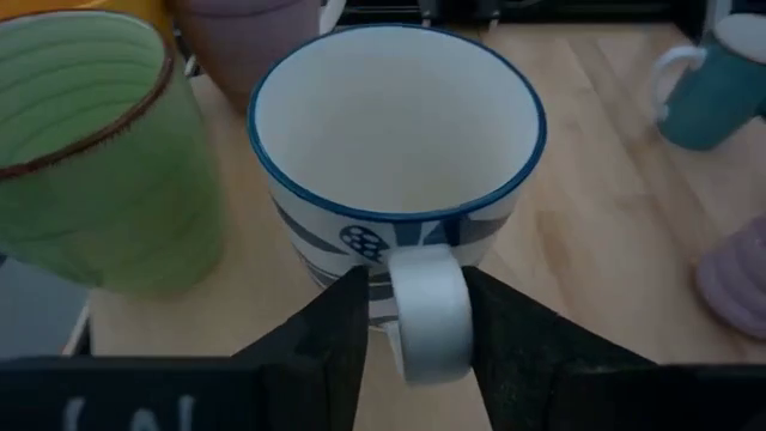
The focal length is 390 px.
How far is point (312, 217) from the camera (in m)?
0.099
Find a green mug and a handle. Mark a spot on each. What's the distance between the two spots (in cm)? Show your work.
Green mug: pixel (716, 99), depth ≈ 41.1 cm
Handle: pixel (432, 331), depth ≈ 8.5 cm
Difference in the image plane ≈ 37.6 cm
Depth difference = 41.1 − 8.5 = 32.6 cm
Total distance = √(difference in the image plane² + depth difference²) = √(37.6² + 32.6²) = 49.8 cm
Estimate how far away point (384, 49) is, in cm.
13.6
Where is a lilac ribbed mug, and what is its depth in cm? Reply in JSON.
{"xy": [243, 34], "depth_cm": 20.4}
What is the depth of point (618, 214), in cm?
40.5
